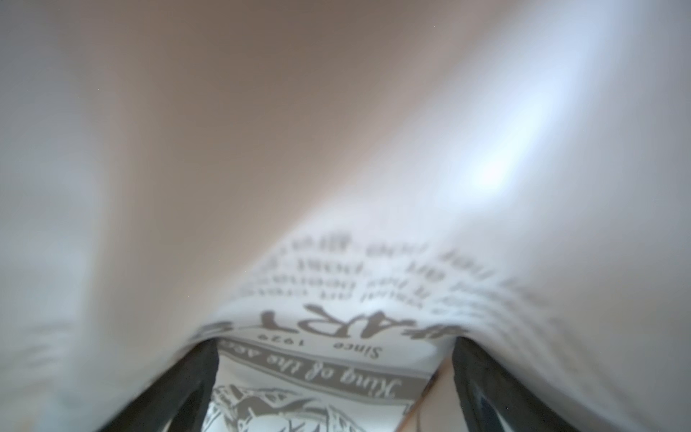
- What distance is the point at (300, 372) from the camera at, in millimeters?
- 101 millimeters
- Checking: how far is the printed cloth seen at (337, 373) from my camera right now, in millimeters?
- 102 millimeters
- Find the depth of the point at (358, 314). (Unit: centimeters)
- 8.9 centimeters
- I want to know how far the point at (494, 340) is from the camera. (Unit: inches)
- 3.3 inches
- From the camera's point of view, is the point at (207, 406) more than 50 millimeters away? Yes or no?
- yes
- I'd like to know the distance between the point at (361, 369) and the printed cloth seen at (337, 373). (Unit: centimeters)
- 1.0 centimeters
